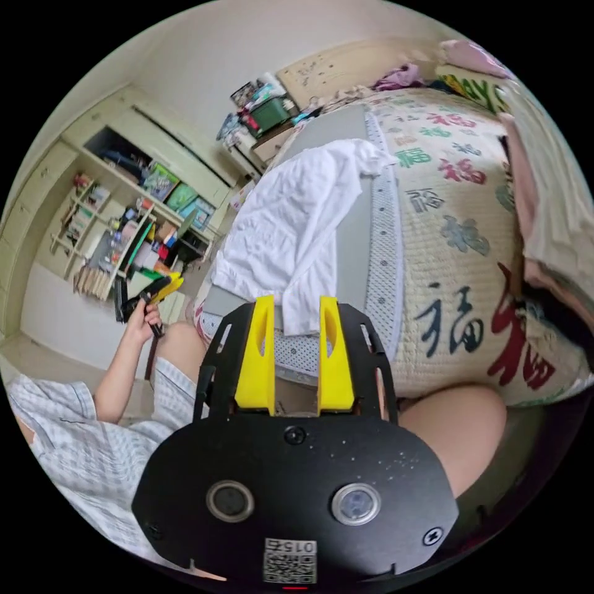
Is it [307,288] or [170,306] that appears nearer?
[307,288]

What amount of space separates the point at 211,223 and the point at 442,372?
3035 millimetres

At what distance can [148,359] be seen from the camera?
2.18 metres

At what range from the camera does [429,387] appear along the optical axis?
0.737 feet

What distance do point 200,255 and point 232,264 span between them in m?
2.15

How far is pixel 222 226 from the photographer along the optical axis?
240.6 cm

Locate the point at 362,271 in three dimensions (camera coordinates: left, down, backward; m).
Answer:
(-0.122, -0.060, -0.319)

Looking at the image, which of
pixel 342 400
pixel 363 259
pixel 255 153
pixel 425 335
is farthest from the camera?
pixel 255 153

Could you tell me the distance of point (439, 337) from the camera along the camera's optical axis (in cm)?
22.1

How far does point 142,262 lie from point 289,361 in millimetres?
2736

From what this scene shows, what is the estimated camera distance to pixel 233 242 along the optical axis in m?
0.64

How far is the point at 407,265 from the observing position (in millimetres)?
296

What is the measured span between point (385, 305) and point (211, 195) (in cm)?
304.3

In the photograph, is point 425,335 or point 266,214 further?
point 266,214

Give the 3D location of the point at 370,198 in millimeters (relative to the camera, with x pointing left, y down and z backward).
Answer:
(-183, -265, -381)

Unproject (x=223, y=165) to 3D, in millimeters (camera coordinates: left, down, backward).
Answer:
(1257, -2295, -2254)

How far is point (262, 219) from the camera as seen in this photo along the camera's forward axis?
0.59m

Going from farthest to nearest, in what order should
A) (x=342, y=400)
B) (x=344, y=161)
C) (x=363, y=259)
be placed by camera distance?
(x=344, y=161) > (x=363, y=259) > (x=342, y=400)

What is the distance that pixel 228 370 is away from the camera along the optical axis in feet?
0.23

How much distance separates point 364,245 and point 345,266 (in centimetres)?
6.4

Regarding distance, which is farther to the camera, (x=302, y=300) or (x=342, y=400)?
(x=302, y=300)

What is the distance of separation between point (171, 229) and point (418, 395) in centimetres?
290.7

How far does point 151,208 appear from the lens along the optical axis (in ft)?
5.19
